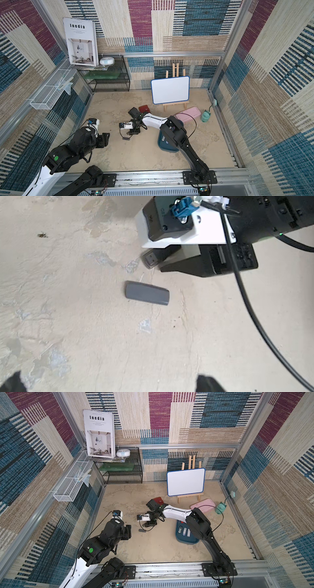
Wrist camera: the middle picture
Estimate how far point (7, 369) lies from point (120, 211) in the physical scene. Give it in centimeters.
22.2
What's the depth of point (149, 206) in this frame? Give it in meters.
0.214
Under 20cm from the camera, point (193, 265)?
No
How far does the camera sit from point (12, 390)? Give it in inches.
3.4
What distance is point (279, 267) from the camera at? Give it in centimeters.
39.2
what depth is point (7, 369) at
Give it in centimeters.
28.9
